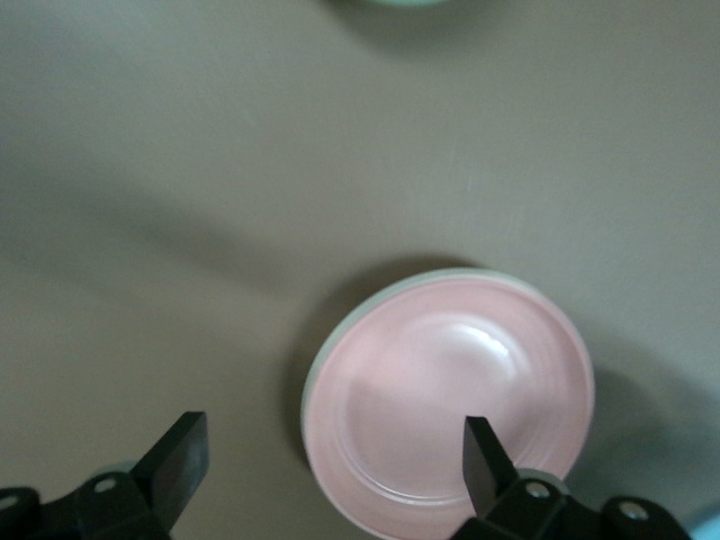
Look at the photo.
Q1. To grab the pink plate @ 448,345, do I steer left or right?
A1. Right.

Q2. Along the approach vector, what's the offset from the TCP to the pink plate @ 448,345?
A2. 133 millimeters.

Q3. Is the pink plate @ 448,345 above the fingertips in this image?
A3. Yes.

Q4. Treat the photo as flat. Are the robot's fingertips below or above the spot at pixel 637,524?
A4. Above.

